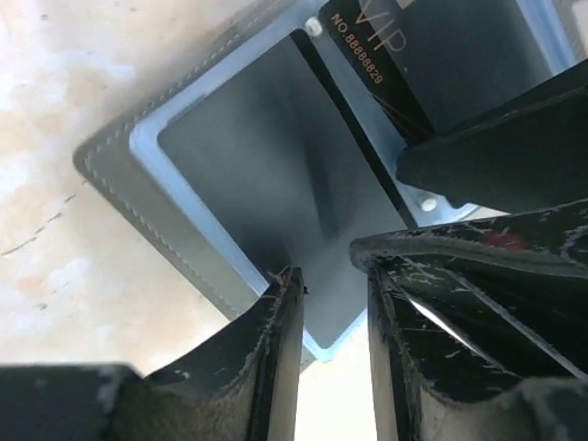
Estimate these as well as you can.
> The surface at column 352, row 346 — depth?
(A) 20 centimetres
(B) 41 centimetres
A
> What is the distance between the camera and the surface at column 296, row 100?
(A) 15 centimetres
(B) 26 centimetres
A
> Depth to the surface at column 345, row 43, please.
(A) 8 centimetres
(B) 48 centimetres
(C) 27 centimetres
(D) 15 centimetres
D
